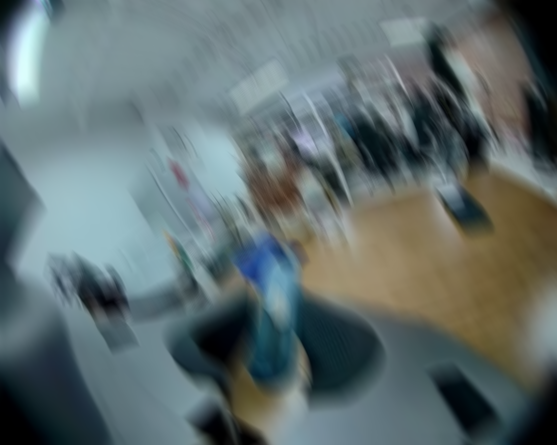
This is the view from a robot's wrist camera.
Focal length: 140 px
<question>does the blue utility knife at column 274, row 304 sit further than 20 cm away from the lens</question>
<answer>nope</answer>
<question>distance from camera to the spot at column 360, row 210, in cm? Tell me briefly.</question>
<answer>41.0 cm, roughly.</answer>
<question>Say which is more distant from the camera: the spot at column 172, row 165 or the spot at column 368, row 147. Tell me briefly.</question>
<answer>The spot at column 368, row 147 sits farther back.</answer>
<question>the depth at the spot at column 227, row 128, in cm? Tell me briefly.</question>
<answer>325.4 cm.</answer>
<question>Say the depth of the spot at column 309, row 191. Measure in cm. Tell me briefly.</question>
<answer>Its depth is about 32.6 cm.</answer>
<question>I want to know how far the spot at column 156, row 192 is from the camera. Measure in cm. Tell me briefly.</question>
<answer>It's roughly 110.2 cm from the lens.</answer>
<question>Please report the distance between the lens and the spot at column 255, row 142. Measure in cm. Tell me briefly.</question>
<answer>Roughly 345.5 cm.</answer>
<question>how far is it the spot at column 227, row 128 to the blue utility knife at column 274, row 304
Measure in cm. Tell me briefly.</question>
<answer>About 423.8 cm, straight-line.</answer>
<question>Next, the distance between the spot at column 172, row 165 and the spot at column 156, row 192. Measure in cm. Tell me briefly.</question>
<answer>About 33.9 cm apart.</answer>
